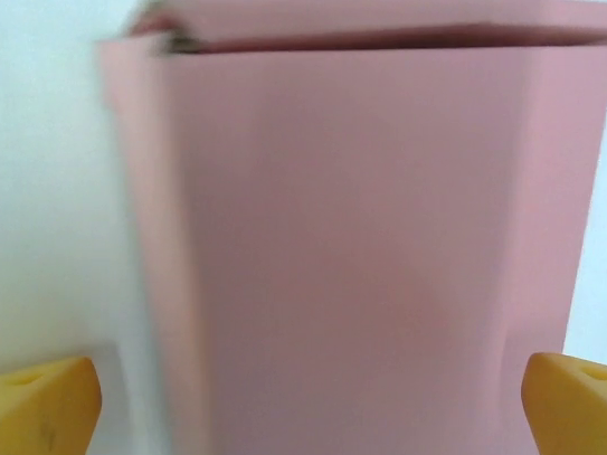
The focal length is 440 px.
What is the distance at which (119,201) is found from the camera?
92 mm

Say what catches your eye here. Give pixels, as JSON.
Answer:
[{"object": "pink folded paper box", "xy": [373, 225]}]

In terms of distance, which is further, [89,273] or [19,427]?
[89,273]

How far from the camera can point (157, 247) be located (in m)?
0.092

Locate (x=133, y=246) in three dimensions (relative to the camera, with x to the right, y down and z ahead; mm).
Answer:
(-37, 4, 96)

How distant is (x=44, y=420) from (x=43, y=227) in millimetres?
36

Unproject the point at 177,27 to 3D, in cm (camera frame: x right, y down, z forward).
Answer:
(-2.5, -3.9, 8.4)

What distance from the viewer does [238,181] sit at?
3.19 inches

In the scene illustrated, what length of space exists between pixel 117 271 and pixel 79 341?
0.058ft

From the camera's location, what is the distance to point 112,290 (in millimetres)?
97

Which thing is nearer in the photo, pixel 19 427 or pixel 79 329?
pixel 19 427

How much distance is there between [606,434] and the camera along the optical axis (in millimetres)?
71

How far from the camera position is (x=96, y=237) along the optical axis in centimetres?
9.2

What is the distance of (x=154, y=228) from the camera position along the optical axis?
0.090m

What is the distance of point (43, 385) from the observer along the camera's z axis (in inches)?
3.13
